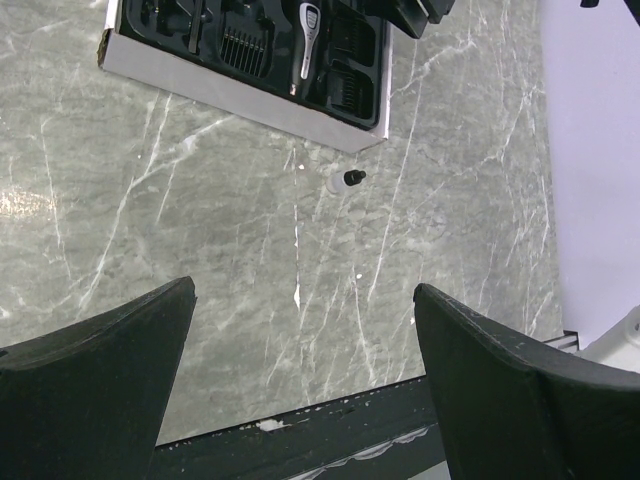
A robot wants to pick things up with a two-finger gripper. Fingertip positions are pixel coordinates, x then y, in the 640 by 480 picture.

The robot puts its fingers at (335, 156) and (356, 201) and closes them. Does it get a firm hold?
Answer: Yes

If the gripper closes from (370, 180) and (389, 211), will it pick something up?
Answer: No

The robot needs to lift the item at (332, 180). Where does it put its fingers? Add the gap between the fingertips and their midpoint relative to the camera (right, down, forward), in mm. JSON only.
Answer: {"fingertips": [[339, 200], [349, 164]], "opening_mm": 45, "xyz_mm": [29, -66, 431]}

